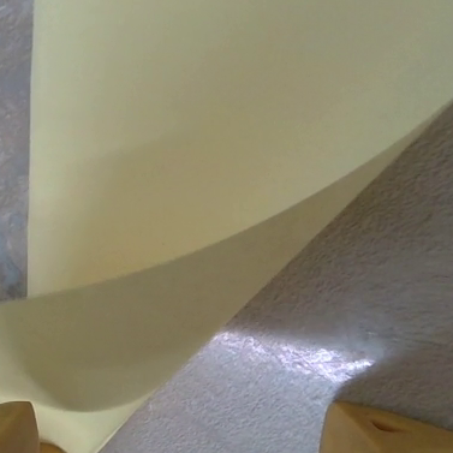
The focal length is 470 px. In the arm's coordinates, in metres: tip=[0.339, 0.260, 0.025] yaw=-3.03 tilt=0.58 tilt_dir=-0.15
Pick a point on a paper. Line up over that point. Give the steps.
Paper: pixel (218, 105)
Where the gripper would land: (217, 386)
Error right in the picture ≈ 0.001 m
Error up in the picture ≈ 0.060 m
Picture right, in the arm's axes = (cos(yaw), sin(yaw)) = (cos(-3.03), sin(-3.03)) = (-0.994, -0.111)
Picture up, in the arm's axes = (-sin(yaw), cos(yaw)) = (0.111, -0.994)
Move = error right × picture right + error up × picture up = 0.001 × (-0.994, -0.111) + 0.060 × (0.111, -0.994) = (0.006, -0.060) m
New position = tip + move = (0.339, 0.260) + (0.006, -0.060) = (0.345, 0.200) m
Distance to move = √(0.006² + (-0.060)²) = 0.060 m
Lined up before moving (within 0.02 m)? 0.060 ≥ 0.02, so no
